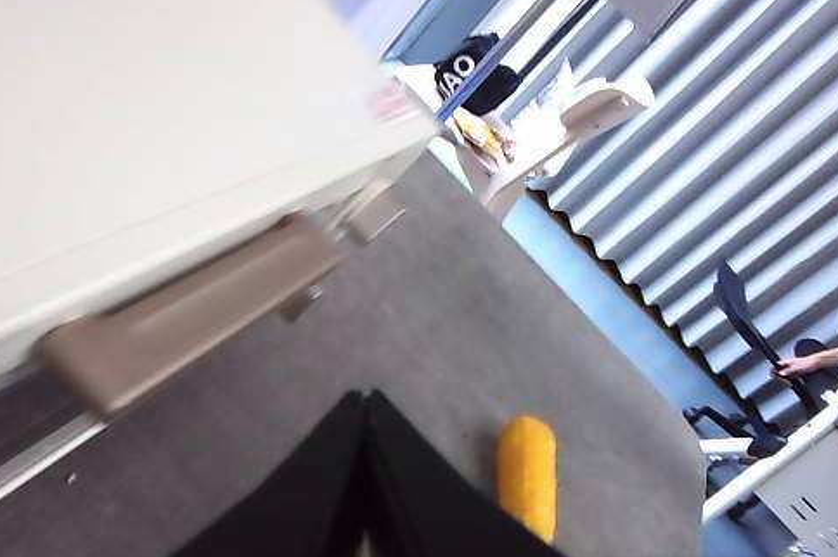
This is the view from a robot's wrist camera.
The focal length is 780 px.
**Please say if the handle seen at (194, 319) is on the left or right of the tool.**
left

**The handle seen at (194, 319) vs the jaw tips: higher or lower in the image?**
higher

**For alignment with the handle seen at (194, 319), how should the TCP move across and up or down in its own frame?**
0.051 m to the left; 0.027 m down

